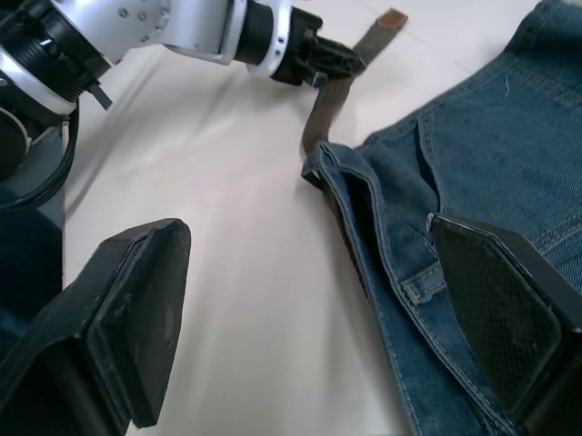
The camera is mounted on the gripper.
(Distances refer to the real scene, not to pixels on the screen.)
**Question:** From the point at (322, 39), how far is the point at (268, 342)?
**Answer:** Approx. 0.234 m

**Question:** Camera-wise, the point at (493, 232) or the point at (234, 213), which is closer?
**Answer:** The point at (493, 232)

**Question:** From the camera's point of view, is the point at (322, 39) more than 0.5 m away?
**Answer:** No

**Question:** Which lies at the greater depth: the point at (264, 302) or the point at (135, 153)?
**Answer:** The point at (135, 153)

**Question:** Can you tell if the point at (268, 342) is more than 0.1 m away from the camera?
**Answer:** Yes

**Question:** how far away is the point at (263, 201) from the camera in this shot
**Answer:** Approx. 0.278 m

